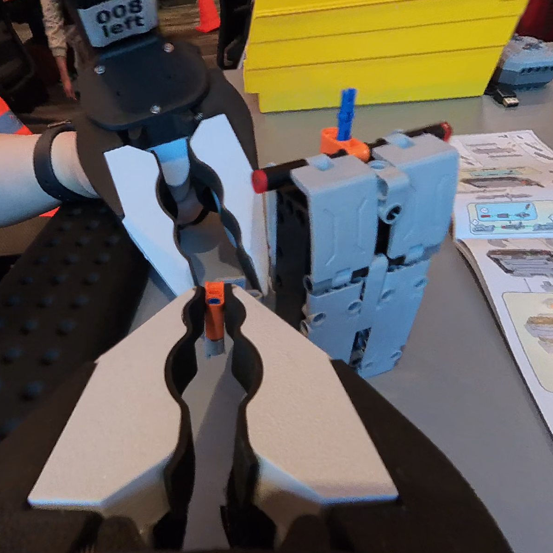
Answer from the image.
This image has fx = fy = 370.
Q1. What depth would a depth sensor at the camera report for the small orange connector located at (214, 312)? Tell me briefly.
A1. 5.3 inches, roughly.

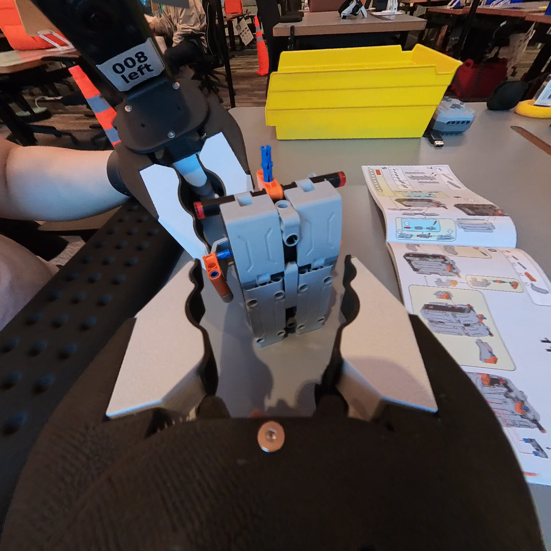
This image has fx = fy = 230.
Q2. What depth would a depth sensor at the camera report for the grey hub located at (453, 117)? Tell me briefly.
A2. 15.6 inches, roughly.

